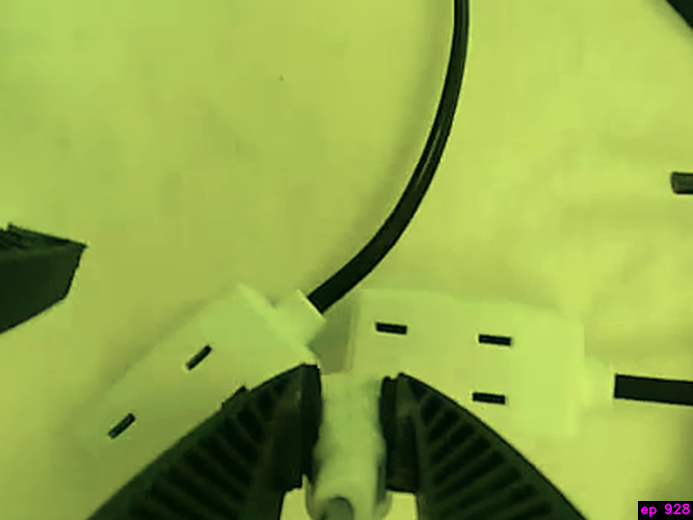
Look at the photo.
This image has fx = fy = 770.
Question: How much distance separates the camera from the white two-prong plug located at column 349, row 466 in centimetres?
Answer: Somewhere near 11.7 centimetres.

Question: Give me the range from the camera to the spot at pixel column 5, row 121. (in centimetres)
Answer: I'd estimate 20.6 centimetres.

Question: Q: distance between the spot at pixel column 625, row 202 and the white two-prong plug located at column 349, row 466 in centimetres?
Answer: Looks like 10.1 centimetres.

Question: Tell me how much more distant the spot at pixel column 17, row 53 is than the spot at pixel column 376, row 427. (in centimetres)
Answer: 8.3 centimetres behind.

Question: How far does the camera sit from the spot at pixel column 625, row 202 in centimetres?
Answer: Maybe 17.9 centimetres.

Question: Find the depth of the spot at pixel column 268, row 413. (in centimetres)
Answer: Its depth is about 12.3 centimetres.

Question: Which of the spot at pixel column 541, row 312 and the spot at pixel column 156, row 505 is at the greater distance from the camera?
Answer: It would be the spot at pixel column 541, row 312.

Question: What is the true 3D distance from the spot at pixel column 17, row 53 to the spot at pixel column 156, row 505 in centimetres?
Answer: They're about 15.4 centimetres apart.

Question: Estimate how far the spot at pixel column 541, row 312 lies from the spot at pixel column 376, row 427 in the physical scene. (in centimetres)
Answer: Somewhere around 6.1 centimetres.

